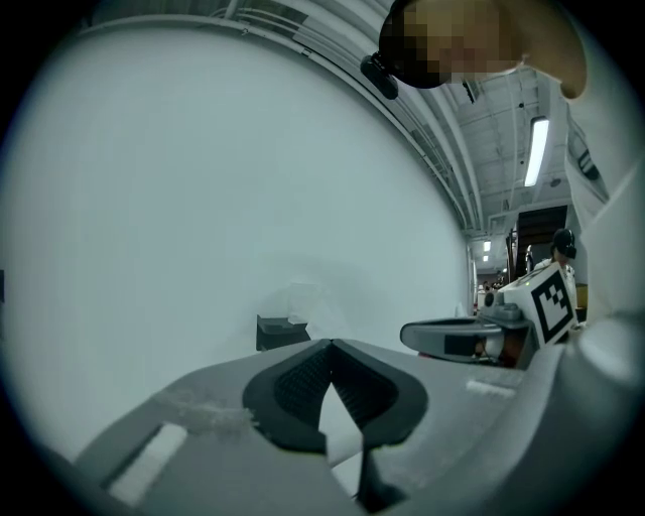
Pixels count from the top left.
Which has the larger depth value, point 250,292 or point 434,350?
point 250,292
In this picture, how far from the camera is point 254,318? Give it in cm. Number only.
35.6
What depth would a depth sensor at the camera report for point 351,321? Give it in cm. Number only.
54.0
